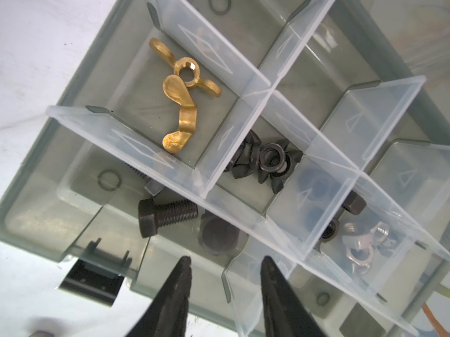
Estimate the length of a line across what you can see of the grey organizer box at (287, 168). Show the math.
Actual size ≈ 23.2 cm
Edges: (72, 82), (426, 224)
Size in the image = √((426 − 72)² + (224 − 82)²) = 381 px
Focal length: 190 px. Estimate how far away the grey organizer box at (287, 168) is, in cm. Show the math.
Depth = focal length × actual size / size in the image = 190 × 23.2 / 381 = 11.6 cm
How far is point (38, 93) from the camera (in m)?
0.122
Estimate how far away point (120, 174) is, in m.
0.139
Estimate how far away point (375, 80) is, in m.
0.137
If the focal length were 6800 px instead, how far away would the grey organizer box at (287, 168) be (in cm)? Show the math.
Depth = focal length × actual size / size in the image = 6800 × 23.2 / 381 = 414.1 cm
